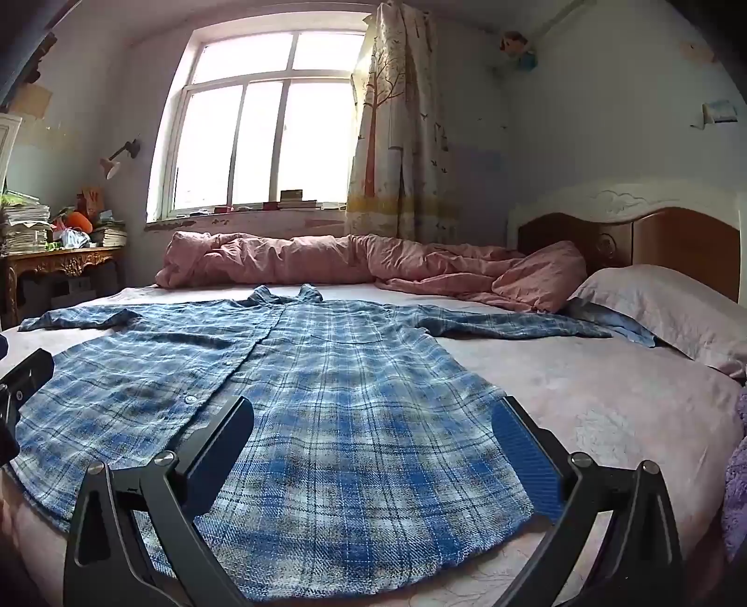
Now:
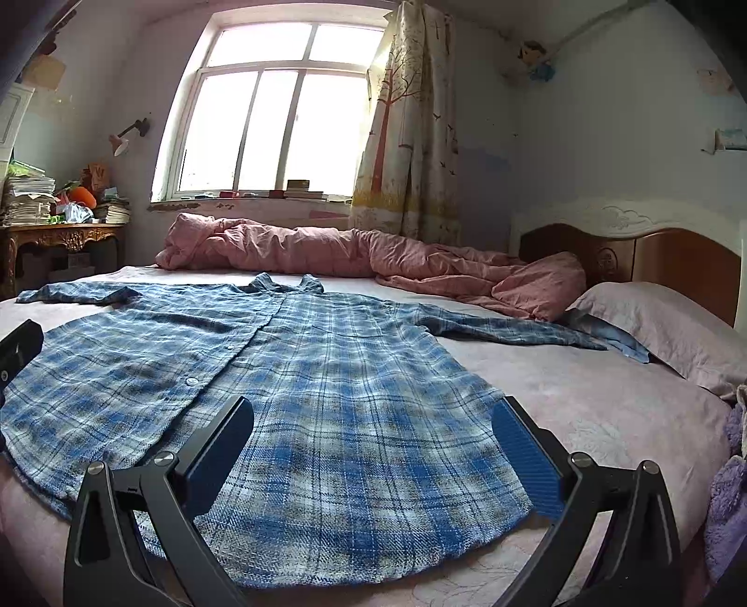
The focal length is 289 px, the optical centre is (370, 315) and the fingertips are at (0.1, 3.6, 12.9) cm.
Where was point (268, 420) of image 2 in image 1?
[264, 434]
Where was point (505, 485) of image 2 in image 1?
[507, 488]
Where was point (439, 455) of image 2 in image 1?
[438, 460]
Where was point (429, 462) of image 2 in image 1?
[428, 469]
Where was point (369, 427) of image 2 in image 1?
[365, 435]
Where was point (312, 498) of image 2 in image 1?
[307, 511]
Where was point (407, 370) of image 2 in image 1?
[406, 374]
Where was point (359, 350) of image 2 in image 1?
[358, 357]
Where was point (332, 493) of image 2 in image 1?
[327, 505]
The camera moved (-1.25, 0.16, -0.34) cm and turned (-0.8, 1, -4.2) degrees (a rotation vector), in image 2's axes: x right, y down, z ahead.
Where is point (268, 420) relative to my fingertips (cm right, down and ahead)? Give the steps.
In image 1: (264, 434)
Lens distortion: too large to triangulate
Depth by eye ≈ 19.3 cm
Right of the camera ≈ -7.6 cm
Down from the camera ≈ 7.8 cm
From the fingertips = (right, down, depth) - fingertips = (-7.6, 7.8, 19.3) - (0.1, 3.6, 12.9) = (-7.7, 4.2, 6.4) cm
Between the fingers? no
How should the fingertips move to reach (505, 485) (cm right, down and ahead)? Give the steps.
In image 1: (507, 488)
Lens distortion: too large to triangulate
Depth by eye ≈ 14.6 cm
Right of the camera ≈ 8.6 cm
Down from the camera ≈ 10.8 cm
From the fingertips = (right, down, depth) - fingertips = (8.6, 10.8, 14.6) - (0.1, 3.6, 12.9) = (8.5, 7.2, 1.7) cm
Between the fingers? no
